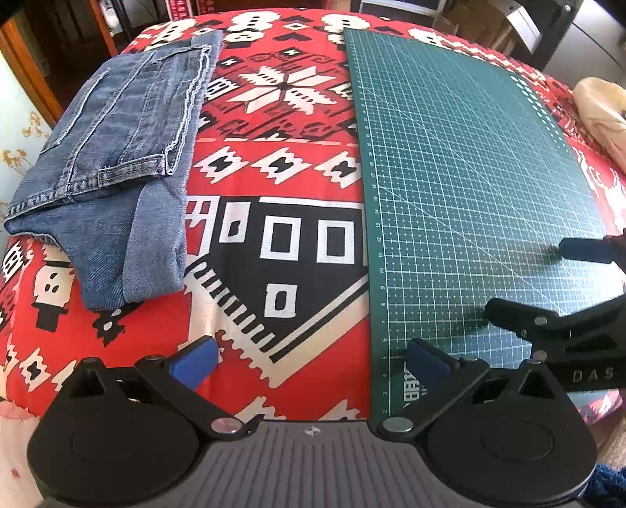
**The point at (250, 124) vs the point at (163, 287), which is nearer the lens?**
the point at (163, 287)

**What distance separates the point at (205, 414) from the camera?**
62 millimeters

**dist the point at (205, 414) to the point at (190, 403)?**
7 millimeters

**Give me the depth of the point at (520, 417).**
52 millimeters

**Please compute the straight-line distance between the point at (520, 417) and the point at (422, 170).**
192 millimeters

